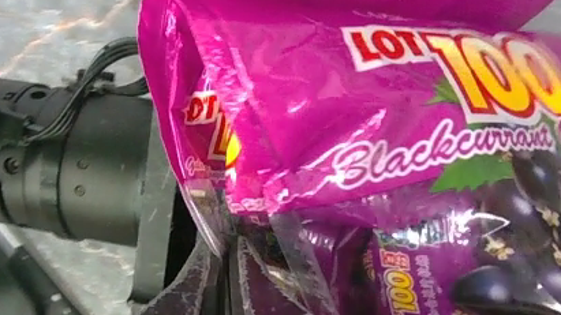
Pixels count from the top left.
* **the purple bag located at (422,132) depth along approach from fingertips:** 0.5 centimetres
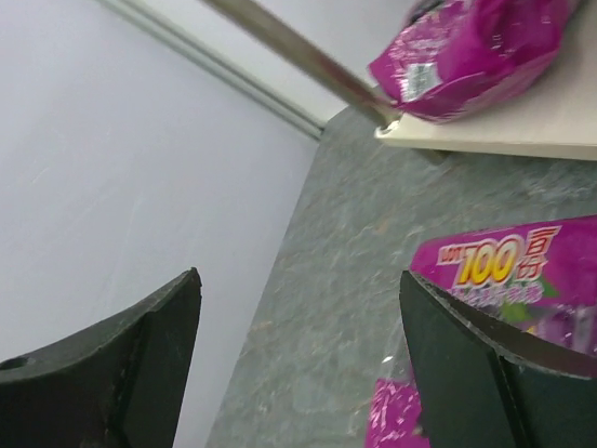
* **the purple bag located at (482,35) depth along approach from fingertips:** 11.0 centimetres
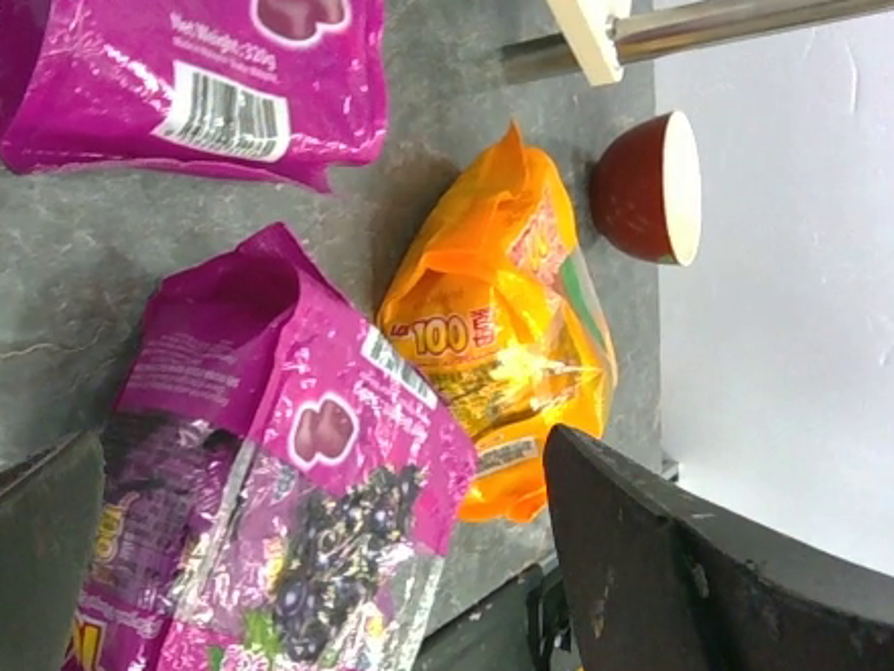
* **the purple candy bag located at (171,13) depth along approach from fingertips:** 12.1 centimetres
